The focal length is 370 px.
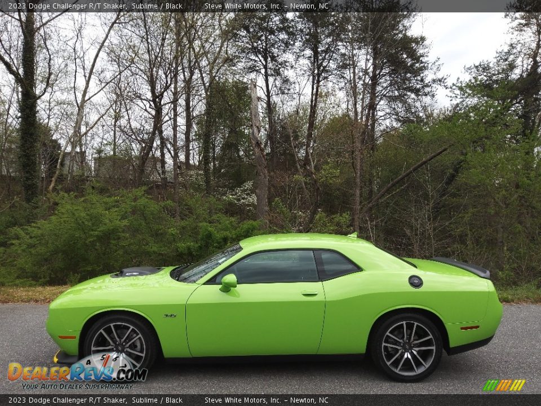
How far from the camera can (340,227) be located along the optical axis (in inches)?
533

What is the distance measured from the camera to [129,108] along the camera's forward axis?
2238 cm

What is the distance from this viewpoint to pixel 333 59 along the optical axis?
21094 millimetres

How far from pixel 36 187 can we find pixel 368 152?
15.3 metres

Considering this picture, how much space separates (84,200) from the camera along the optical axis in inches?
417

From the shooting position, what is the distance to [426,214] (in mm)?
13984

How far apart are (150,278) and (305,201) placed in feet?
40.2

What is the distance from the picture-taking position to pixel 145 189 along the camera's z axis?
11875 millimetres

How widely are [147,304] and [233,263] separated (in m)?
0.86

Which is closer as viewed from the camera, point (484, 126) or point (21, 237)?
point (21, 237)

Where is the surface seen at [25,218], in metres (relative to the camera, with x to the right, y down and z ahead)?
(-10.75, 0.68, 16.20)

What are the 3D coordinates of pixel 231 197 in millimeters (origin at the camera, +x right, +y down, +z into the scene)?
(-2106, -288, 19891)

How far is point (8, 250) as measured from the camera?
11.5 metres

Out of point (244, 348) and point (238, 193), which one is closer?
point (244, 348)

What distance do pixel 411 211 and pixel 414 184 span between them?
1851 mm

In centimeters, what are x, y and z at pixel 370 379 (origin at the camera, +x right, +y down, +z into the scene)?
(92, 163, 341)

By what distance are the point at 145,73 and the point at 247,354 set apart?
18.0 metres

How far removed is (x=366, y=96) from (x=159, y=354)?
11.2 meters

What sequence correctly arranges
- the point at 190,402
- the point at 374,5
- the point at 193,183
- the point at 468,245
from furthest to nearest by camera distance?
the point at 193,183 > the point at 374,5 > the point at 468,245 > the point at 190,402

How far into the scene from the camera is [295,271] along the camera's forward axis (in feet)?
11.7

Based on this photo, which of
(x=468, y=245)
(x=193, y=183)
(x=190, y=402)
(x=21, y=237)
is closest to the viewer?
(x=190, y=402)

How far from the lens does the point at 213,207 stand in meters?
11.5
